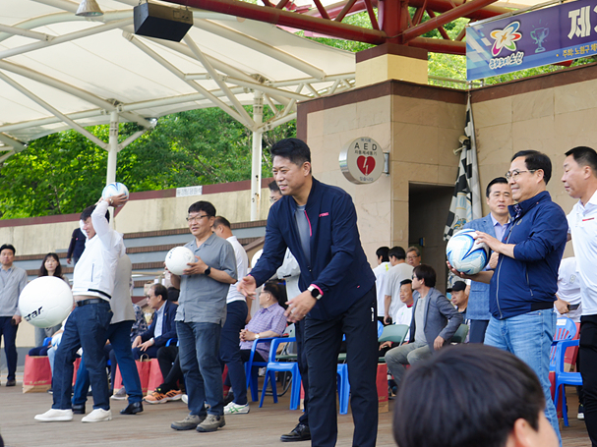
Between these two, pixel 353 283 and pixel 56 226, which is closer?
pixel 353 283

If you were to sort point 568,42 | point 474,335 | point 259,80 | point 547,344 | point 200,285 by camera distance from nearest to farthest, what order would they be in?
point 547,344
point 474,335
point 200,285
point 568,42
point 259,80

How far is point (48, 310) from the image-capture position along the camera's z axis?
23.6 ft

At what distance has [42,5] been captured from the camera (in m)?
15.0

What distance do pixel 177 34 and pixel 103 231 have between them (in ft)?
15.3

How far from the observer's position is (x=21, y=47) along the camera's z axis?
48.9 ft

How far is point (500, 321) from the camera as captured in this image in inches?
175

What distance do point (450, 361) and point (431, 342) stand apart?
650 centimetres

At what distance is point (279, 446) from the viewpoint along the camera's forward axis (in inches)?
226

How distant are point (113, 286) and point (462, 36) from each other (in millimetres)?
18920

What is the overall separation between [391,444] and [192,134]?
25.4 metres

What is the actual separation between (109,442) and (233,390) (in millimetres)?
2448

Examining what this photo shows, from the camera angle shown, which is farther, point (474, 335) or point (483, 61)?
point (483, 61)

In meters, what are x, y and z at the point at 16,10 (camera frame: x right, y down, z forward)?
(-4.94, -3.73, 15.17)

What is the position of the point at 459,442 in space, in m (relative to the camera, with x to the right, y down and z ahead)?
(0.23, 0.31, 1.24)

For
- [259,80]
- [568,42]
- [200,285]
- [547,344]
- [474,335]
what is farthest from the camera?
[259,80]

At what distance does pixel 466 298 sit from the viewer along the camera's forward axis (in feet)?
26.2

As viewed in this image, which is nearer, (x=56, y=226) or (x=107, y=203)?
(x=107, y=203)

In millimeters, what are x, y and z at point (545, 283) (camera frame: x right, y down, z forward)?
(1225, 299, 4361)

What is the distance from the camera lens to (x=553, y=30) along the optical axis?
10.6 meters

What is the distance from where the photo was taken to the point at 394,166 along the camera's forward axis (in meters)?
11.7

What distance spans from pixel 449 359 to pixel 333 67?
53.5 feet

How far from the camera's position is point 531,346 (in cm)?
428
